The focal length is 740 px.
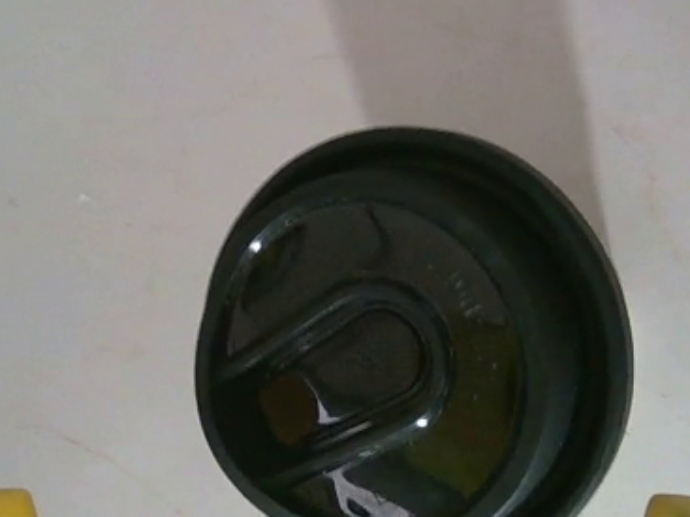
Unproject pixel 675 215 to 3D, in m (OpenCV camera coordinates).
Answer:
(0.098, -0.013, 0.219)

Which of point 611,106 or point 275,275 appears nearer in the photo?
point 275,275

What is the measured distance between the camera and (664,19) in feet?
0.717

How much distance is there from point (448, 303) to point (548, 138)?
0.424 ft

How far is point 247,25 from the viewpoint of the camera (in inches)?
11.28

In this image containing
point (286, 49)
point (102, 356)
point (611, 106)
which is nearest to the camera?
point (611, 106)

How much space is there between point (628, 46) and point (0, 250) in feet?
0.969

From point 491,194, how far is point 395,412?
0.137 feet

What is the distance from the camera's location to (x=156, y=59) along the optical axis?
308mm

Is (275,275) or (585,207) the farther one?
(585,207)

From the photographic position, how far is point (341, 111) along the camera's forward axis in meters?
0.269

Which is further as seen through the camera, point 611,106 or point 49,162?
point 49,162

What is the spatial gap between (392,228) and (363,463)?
0.043 m

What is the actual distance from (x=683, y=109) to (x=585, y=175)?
33 millimetres

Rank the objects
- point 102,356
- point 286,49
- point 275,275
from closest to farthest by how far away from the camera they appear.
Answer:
point 275,275
point 286,49
point 102,356

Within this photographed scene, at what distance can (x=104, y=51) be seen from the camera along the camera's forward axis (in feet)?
1.056

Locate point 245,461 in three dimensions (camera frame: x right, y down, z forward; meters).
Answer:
(-0.019, 0.039, 0.140)

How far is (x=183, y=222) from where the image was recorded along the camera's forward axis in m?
0.305

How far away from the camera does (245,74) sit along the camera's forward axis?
28.8 cm

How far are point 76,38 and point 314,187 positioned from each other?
241 millimetres

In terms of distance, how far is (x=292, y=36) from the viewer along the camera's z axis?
277 mm

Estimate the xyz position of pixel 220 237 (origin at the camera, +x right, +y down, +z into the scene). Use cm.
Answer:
(-5.0, -0.8, 29.7)

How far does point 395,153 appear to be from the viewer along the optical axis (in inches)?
5.51
